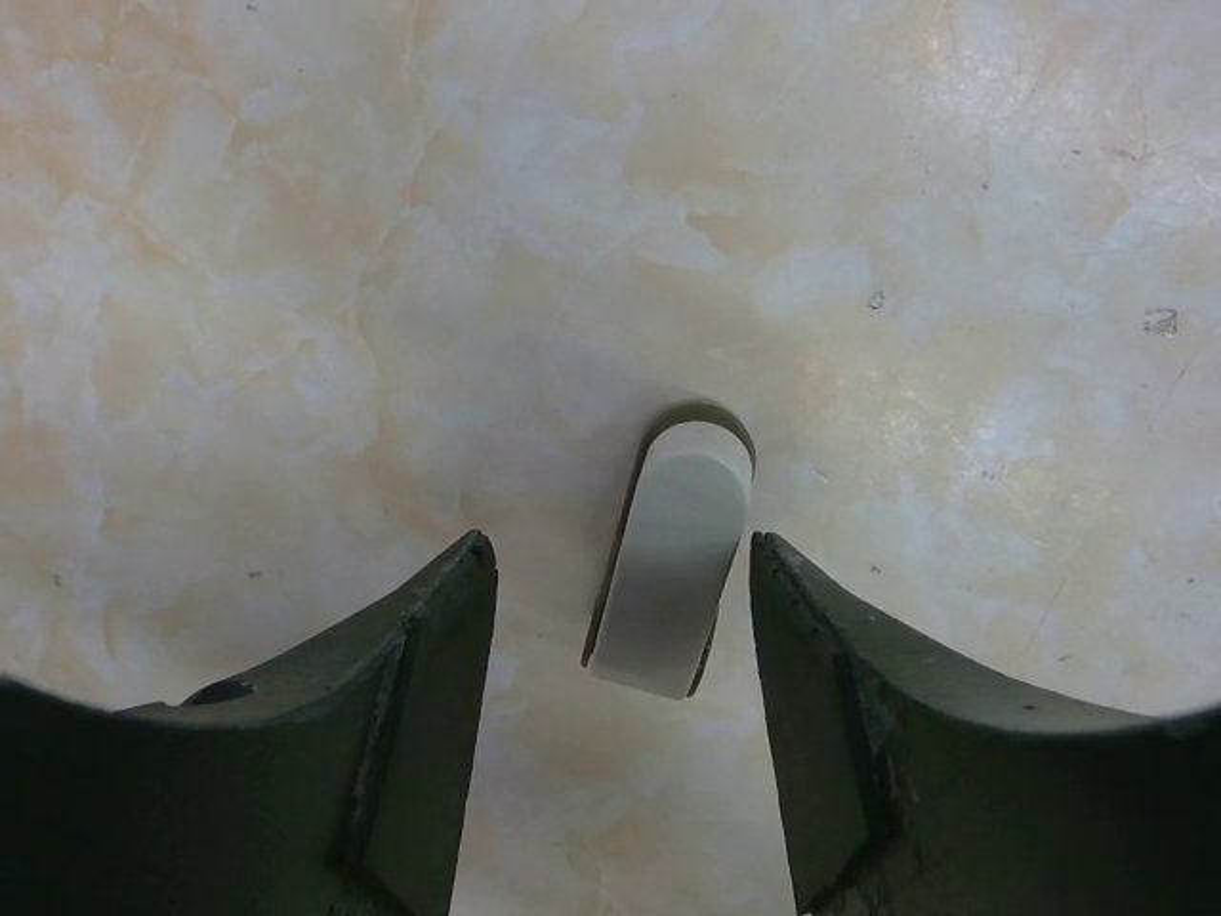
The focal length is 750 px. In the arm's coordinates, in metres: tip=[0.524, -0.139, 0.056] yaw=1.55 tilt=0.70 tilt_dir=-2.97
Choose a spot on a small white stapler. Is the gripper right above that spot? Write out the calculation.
Small white stapler: at (668, 544)
Going straight down, the gripper lands at: (630, 545)
Offset right in the image ~ 0.008 m
Offset up in the image ~ 0.001 m
Image right, in the arm's axes = (cos(yaw), sin(yaw)) = (cos(1.55), sin(1.55)) = (0.021, 1.000)
Image up, in the arm's axes = (-sin(yaw), cos(yaw)) = (-1.000, 0.021)
Move = offset right * image right + offset up * image up = 0.008 * (0.021, 1.000) + 0.001 * (-1.000, 0.021) = (-0.001, 0.008) m
New position = tip + move = (0.524, -0.139) + (-0.001, 0.008) = (0.523, -0.131) m
Length of the move = sqrt((-0.001)**2 + 0.008**2) = 0.008 m
Lined up (within 0.02 m)? 0.008 < 0.02, so yes
